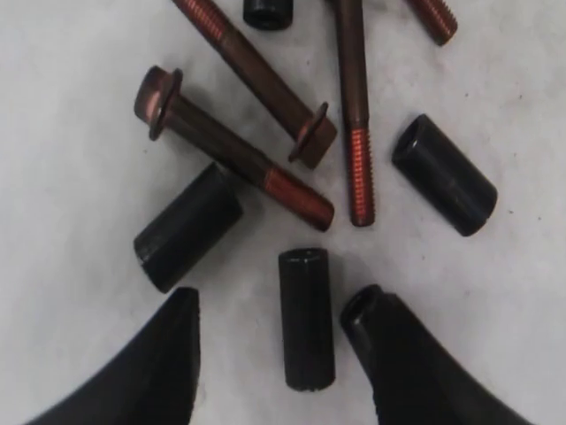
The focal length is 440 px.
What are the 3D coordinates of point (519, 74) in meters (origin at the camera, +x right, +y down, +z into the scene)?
(0.084, -0.042, 0.156)

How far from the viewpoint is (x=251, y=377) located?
15.1 centimetres

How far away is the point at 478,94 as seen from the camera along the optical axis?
155mm

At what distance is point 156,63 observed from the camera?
0.458ft

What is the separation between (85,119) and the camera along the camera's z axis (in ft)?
0.453

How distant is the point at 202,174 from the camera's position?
5.10 inches

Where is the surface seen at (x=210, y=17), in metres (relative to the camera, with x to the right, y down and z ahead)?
(-0.022, -0.053, 0.132)

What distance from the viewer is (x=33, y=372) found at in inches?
5.62

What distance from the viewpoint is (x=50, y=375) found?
14.2 cm

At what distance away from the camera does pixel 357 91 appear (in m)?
0.139

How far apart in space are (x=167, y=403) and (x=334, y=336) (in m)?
0.075

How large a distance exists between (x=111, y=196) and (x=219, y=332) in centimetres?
5.7

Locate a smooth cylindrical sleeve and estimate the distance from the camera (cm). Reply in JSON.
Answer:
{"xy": [308, 319], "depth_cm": 13.3}

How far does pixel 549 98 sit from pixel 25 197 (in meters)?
0.182
